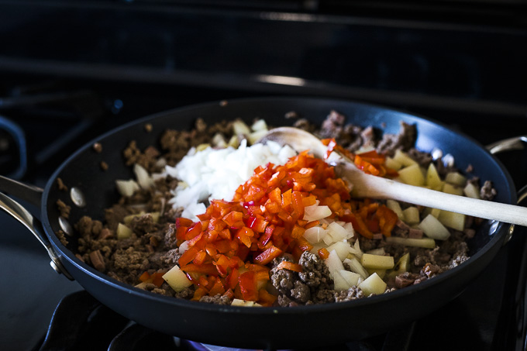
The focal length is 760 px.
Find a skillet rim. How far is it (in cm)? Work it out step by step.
Pixel: (270, 309)
Opposite edges: (45, 220), (514, 201)
Size in the image = √((514 - 45)² + (220 - 201)²) = 469 px
Physical size ≈ 27.1 cm
Depth = focal length · physical size / size in the image = 760 · 27.1 / 469 = 43.9 cm
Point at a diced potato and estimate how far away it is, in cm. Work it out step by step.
Pixel: (412, 242)
Opposite edges: (386, 239), (435, 244)
Size in the image = √((435 - 386)² + (244 - 239)²) = 49 px
Physical size ≈ 3.5 cm
Depth = focal length · physical size / size in the image = 760 · 3.5 / 49 = 54.3 cm
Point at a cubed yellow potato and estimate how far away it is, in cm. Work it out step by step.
Pixel: (377, 262)
Opposite edges: (360, 260), (394, 263)
Size in the image = √((394 - 360)² + (263 - 260)²) = 34 px
Physical size ≈ 2.3 cm
Depth = focal length · physical size / size in the image = 760 · 2.3 / 34 = 51.4 cm
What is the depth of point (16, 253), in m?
0.567
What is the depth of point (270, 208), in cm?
50.8
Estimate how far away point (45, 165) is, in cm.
71.5
